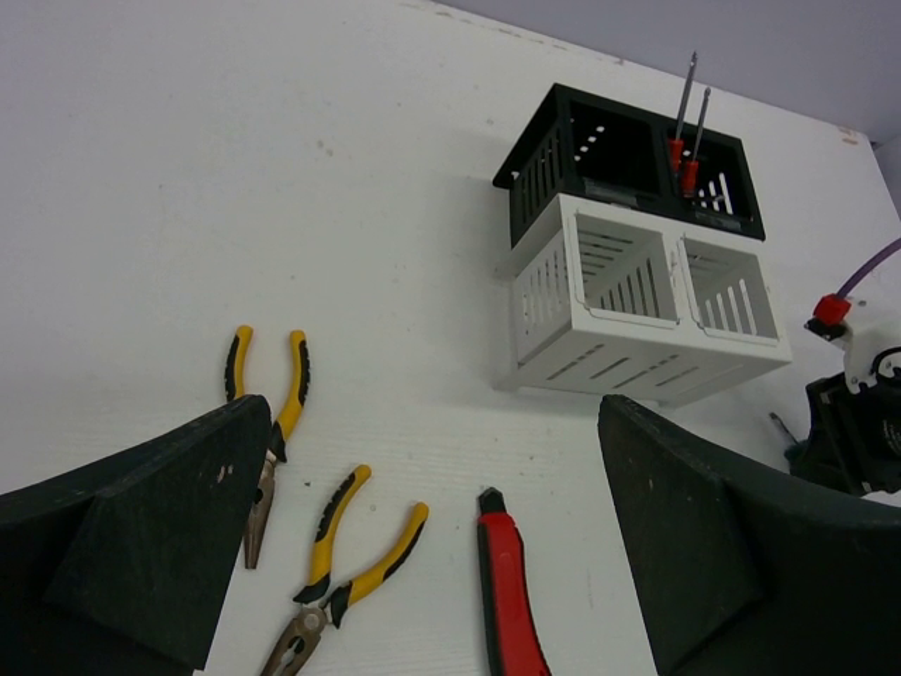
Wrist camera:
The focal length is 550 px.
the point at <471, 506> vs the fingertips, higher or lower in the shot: lower
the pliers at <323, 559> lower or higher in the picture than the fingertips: lower
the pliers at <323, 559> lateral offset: left by 8 centimeters
